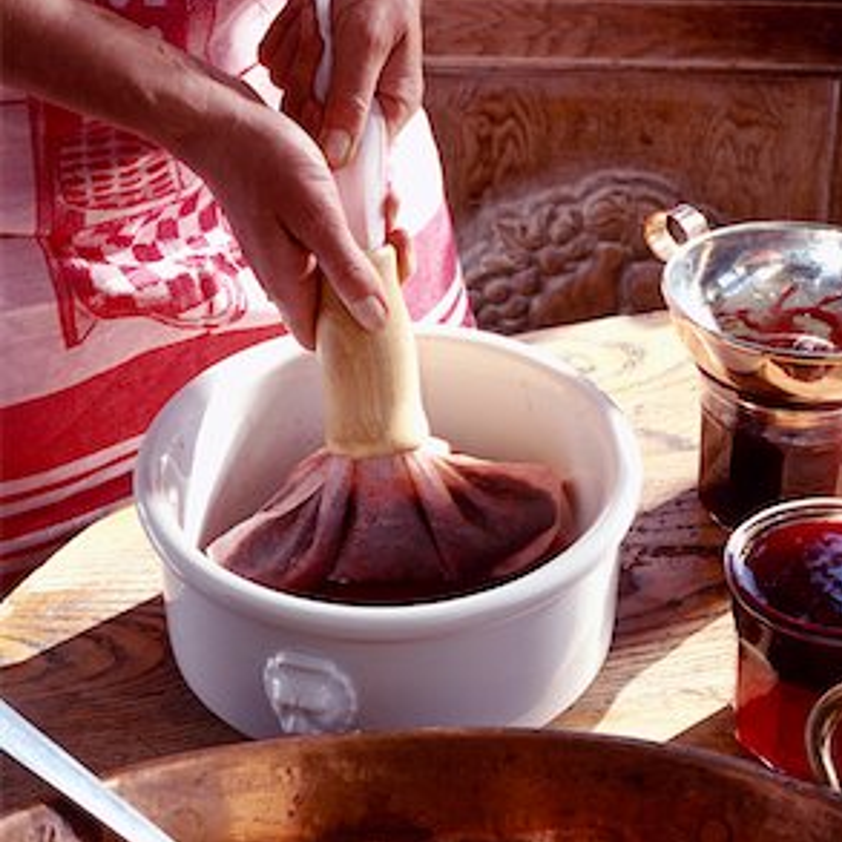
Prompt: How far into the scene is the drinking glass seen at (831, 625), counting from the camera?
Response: 1.36 meters

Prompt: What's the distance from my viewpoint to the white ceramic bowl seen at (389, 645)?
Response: 1.32 meters

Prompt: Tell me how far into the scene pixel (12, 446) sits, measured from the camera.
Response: 1.62 meters

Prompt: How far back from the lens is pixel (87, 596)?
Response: 1.49 meters

